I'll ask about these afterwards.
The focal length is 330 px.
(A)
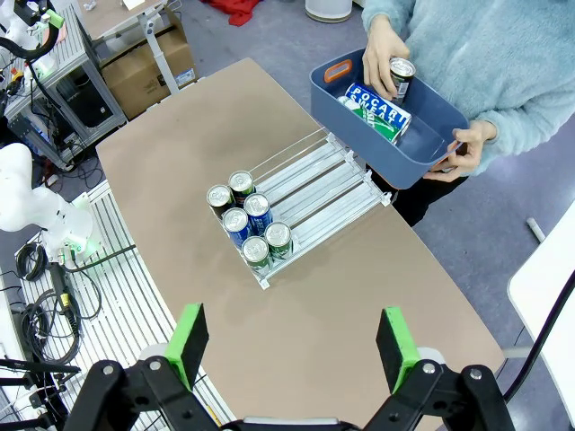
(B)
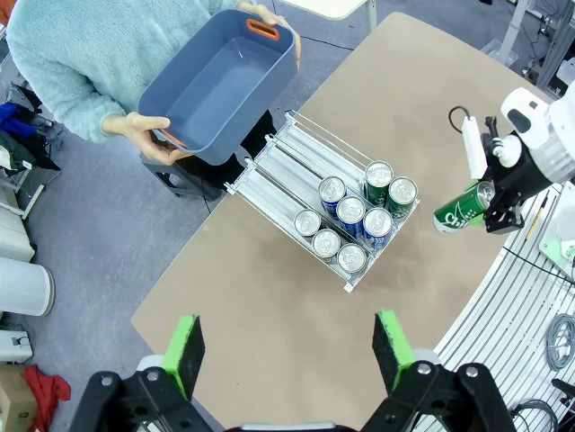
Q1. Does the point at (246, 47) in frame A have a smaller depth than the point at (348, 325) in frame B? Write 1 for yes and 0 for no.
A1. 0

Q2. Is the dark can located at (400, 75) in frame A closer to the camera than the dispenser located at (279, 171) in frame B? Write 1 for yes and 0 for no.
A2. 1

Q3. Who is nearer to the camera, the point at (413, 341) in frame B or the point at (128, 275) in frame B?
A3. point at (413, 341) in frame B

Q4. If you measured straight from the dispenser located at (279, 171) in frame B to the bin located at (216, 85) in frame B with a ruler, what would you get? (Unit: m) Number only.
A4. 0.252

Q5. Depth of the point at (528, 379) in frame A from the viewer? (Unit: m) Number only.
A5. 1.335

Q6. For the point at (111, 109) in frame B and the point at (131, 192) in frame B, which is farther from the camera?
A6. point at (131, 192) in frame B

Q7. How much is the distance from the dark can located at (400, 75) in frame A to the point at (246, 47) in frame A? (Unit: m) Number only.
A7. 2.019

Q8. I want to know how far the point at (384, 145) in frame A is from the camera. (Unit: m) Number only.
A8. 0.550

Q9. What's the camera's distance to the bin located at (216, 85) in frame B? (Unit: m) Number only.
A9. 0.628

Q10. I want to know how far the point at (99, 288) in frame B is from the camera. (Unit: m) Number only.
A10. 1.818

